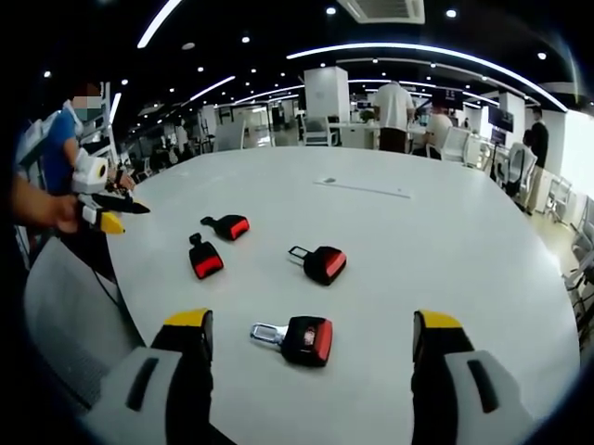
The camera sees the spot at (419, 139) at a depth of 2188 millimeters.
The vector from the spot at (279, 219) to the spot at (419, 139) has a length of 2704 millimeters.
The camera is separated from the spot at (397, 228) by 355 millimeters.
